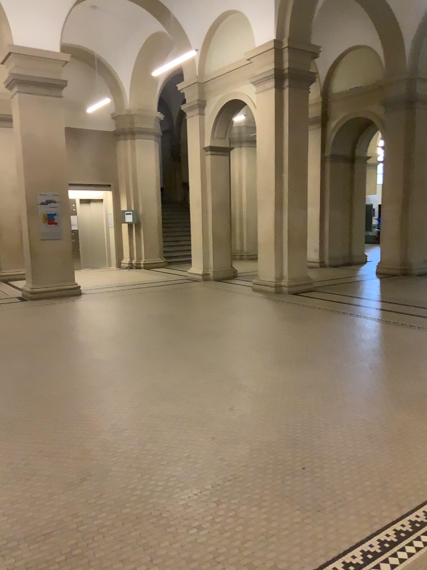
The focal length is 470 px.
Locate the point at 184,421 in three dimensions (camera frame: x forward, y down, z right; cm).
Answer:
(358, 108, -21)

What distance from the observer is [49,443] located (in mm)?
3256

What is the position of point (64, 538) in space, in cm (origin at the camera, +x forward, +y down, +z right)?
(230, 126, -72)

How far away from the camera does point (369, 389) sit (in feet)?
13.5

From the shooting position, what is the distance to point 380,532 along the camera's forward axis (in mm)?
2277

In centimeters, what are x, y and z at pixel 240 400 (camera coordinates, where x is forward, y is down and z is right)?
(395, 102, 23)

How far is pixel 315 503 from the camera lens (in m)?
2.53

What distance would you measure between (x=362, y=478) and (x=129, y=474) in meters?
1.38

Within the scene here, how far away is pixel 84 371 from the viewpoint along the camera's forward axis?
471 cm

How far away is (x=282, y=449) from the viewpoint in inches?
122

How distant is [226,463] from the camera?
9.71 ft

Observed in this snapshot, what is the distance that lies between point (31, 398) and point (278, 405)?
82.9 inches

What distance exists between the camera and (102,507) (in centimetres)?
253

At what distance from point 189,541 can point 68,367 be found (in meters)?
2.95

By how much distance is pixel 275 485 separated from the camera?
8.86 ft
